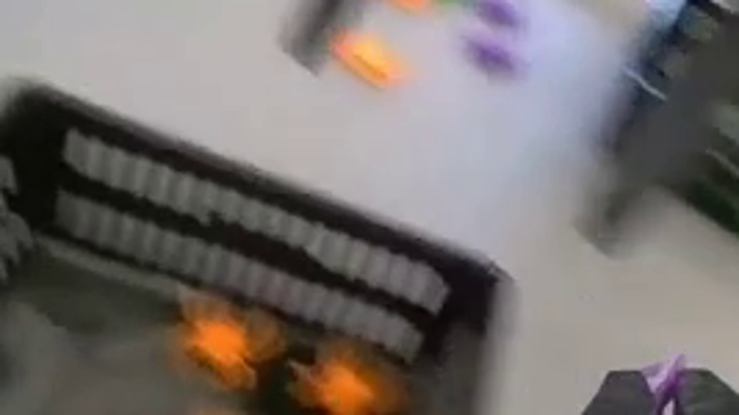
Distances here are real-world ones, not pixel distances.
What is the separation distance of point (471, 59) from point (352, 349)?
189mm

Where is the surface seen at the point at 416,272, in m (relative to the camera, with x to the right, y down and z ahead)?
(0.016, 0.021, 0.283)

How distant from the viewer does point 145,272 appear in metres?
0.308

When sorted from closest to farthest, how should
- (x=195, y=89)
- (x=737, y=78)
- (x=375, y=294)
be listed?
(x=737, y=78) → (x=375, y=294) → (x=195, y=89)

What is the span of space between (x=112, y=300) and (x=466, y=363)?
0.379 feet

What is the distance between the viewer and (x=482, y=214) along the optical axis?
14.80 inches

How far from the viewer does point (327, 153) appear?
0.374 metres

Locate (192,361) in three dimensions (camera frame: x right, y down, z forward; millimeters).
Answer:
(-54, 49, 293)

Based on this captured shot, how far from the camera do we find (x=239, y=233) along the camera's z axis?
28.9cm

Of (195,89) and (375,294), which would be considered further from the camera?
(195,89)

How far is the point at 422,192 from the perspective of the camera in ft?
1.229

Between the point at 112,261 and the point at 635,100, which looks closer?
the point at 112,261

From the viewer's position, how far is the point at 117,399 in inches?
11.02

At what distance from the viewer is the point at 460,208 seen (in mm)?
374

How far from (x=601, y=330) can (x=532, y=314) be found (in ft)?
0.101

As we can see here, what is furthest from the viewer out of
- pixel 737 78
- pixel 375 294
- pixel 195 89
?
pixel 195 89

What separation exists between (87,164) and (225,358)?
7.1 cm

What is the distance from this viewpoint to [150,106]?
0.363m

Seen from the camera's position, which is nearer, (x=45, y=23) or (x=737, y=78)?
(x=737, y=78)

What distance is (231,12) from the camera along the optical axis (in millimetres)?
412

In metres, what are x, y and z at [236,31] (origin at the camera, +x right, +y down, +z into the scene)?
(-0.054, -0.075, 0.405)

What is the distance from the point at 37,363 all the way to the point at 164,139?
2.97 inches
